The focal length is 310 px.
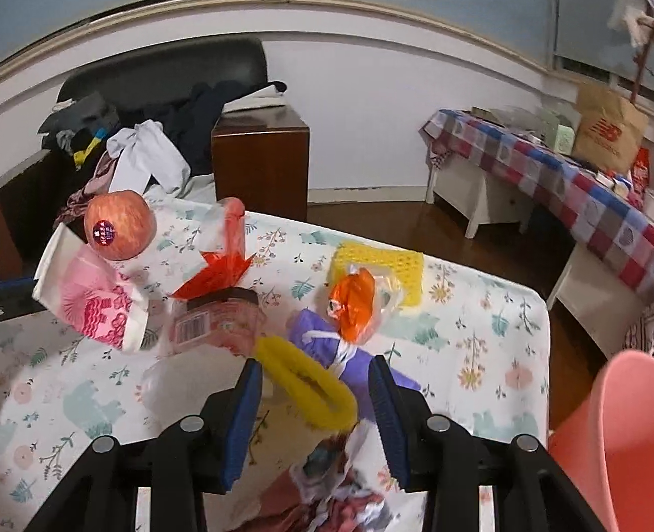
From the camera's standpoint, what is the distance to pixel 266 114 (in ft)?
2.21

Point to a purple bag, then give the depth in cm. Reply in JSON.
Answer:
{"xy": [323, 341], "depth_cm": 19.7}

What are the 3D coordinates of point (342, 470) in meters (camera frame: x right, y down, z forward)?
(0.008, 0.093, 0.119)

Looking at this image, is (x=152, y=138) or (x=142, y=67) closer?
(x=152, y=138)

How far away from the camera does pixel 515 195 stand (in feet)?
4.20

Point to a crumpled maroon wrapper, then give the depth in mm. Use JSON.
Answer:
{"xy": [313, 522], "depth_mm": 105}

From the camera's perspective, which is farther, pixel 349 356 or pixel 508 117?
pixel 508 117

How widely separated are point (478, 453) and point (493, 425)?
0.472 ft

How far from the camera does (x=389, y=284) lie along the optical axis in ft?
0.79

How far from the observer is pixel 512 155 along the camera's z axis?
0.98m

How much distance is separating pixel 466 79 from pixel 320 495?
5.645ft

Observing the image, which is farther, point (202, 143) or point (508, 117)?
point (508, 117)

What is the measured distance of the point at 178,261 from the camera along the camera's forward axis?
29.6 cm

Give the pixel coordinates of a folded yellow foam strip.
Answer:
(307, 382)

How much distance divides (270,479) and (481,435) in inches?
5.44

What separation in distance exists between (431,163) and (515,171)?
57.9 cm

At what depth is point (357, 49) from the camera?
1.09 metres

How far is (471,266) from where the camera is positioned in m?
1.18

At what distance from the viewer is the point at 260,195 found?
0.58 meters

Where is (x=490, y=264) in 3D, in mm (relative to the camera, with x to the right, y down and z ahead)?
(699, -14, 1201)
